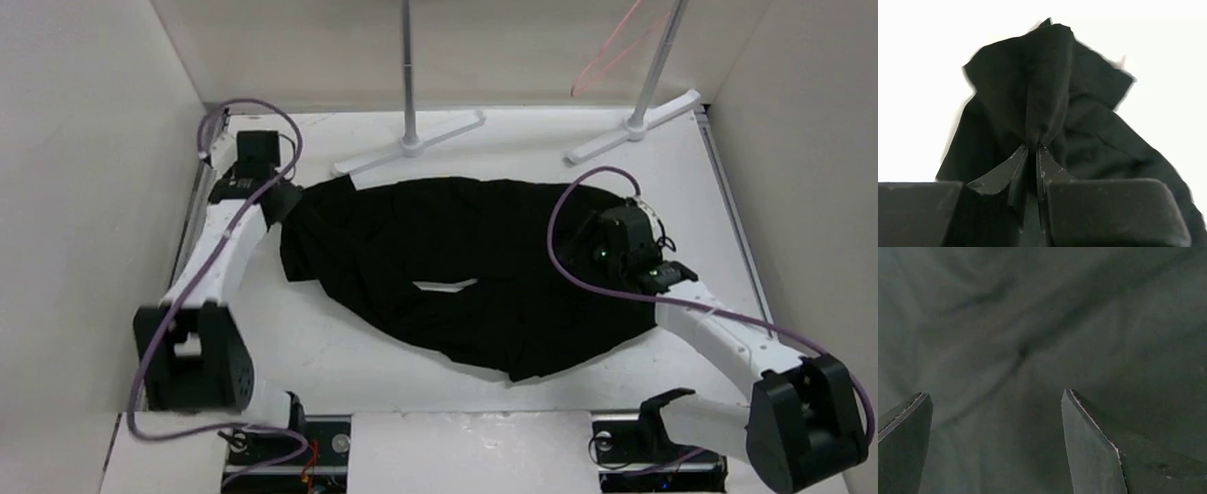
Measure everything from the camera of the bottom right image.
In the left-right direction, how far is the trousers near (x=1016, y=287) from the fingers (centimetres)? 1.1 to the right
how far till the fingertips are even with the trousers near (x=1016, y=287)
[centimetres] Digits only. 10.0
